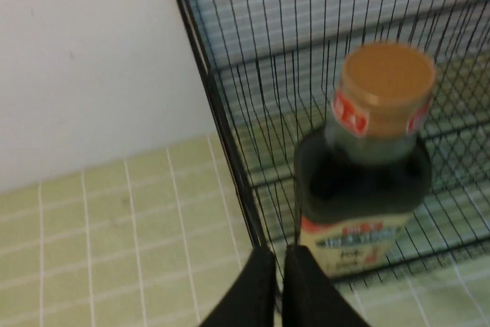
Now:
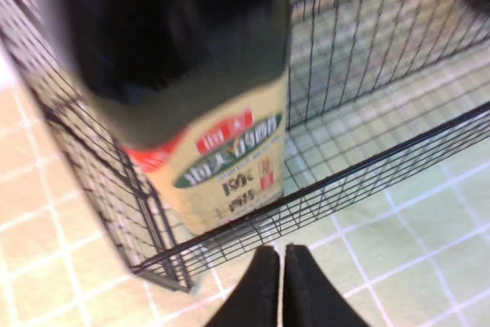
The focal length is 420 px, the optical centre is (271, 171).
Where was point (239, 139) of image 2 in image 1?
[368, 234]
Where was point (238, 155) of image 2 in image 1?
[363, 241]
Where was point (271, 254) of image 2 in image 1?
on the gripper
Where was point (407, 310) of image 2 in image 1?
out of view
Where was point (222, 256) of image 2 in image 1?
hidden
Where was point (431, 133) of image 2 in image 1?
out of view
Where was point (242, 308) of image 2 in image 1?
on the gripper
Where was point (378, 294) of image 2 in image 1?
out of view
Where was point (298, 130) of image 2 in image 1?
hidden
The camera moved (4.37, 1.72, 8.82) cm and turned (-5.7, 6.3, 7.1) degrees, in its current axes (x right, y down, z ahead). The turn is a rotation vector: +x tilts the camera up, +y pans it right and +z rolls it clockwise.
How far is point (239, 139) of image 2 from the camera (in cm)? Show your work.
Match in image 1: (368, 234)
Lens distortion: small
With the camera's turn undone = (368, 234) rotated by (5.7, -6.3, -7.1) degrees = (324, 182)
Shift in x = 324 − 239 = 85 px
Pixels from centre = 324 − 271 = 53 px
Depth = (focal length × move right − pixels from centre × move ahead) ÷ shift = (420 × 4.37 − 53 × 8.82) ÷ 85 = (1835.4 − 467.46) ÷ 85 = 1367.94 ÷ 85 = 16.1 cm
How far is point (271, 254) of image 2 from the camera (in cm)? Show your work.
Match in image 1: it moves with the camera, so can't triangulate
Estimated depth ≈ 10.6 cm
